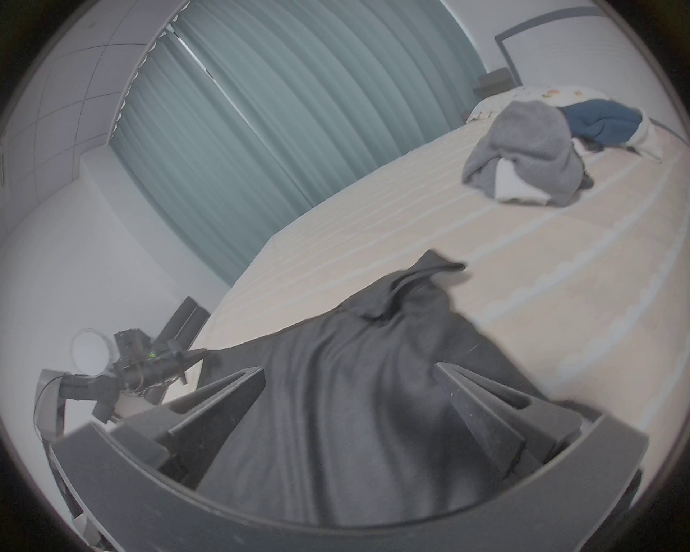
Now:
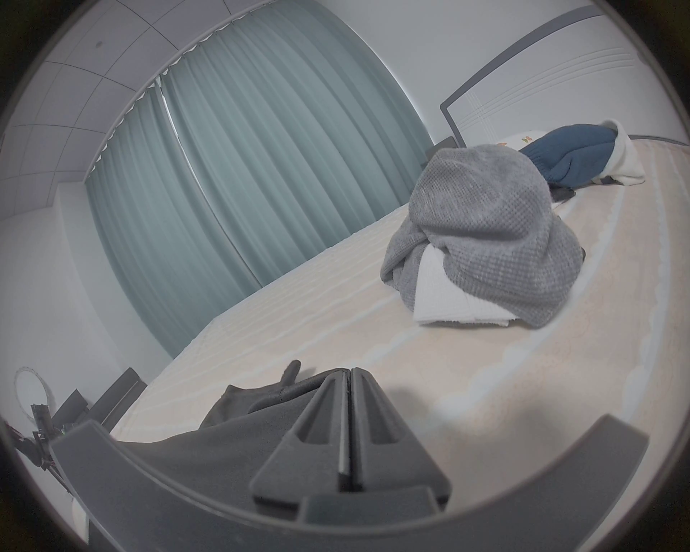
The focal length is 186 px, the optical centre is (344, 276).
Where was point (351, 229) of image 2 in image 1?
[400, 147]
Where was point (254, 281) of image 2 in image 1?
[304, 201]
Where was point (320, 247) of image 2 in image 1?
[371, 164]
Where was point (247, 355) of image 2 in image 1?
[352, 239]
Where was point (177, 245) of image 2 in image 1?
[224, 175]
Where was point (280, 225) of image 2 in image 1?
[330, 145]
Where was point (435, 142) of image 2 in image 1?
[488, 70]
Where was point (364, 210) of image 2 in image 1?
[415, 130]
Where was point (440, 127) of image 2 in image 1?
[494, 57]
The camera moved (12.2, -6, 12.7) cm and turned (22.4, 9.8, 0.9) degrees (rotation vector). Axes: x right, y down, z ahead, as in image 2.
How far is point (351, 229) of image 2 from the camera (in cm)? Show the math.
Match in image 1: (400, 147)
Lens distortion: too large to triangulate
Depth by eye ≈ 128.7 cm
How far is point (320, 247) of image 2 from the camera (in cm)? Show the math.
Match in image 1: (371, 164)
Lens distortion: too large to triangulate
Depth by eye ≈ 130.4 cm
